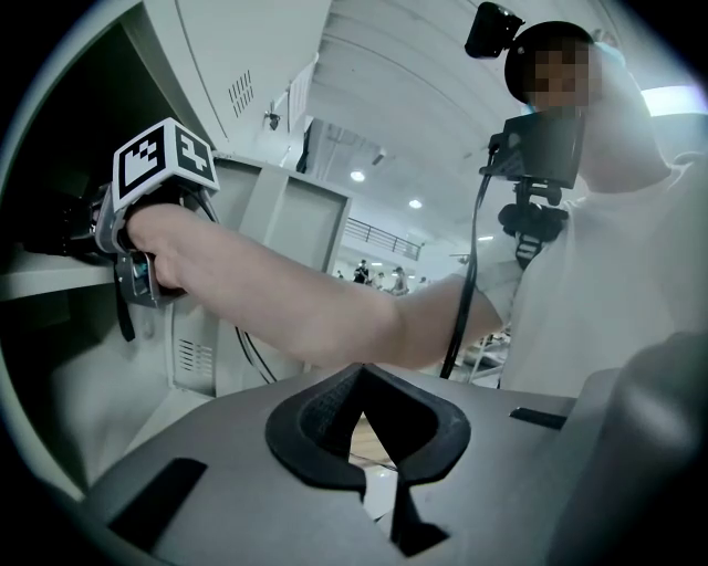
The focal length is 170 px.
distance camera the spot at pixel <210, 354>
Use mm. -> Approximately 210mm.
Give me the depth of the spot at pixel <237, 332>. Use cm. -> 21.8cm, roughly.
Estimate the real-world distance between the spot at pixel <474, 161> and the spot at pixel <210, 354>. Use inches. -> Around 97.1in.
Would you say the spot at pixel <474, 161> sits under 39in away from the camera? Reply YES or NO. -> NO
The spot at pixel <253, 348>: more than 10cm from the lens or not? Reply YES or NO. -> YES
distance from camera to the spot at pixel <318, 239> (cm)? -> It's roughly 26.6cm from the lens.
